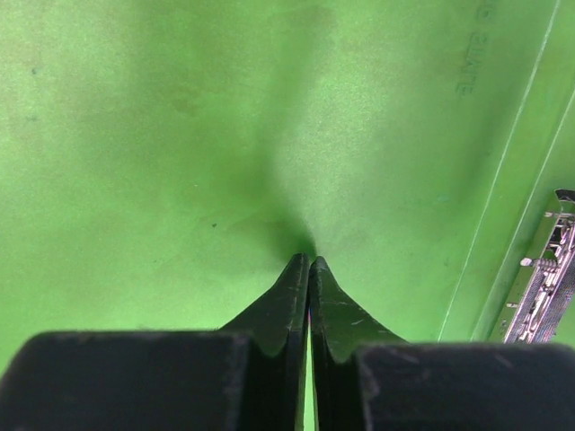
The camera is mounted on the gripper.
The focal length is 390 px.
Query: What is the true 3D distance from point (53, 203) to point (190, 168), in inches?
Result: Approximately 1.7 inches.
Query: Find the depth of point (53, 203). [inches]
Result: 4.9 inches from the camera.
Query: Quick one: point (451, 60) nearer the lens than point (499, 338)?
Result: Yes.
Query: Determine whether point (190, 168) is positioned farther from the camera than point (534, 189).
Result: No.
